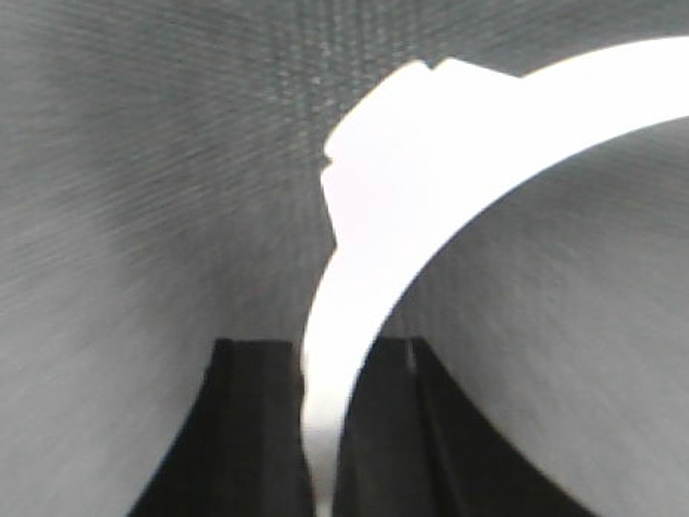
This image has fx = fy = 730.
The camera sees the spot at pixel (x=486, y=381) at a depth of 158 millimeters.
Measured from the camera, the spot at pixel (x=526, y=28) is 129 millimeters away.
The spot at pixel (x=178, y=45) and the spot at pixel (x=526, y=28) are 65 millimeters apart.
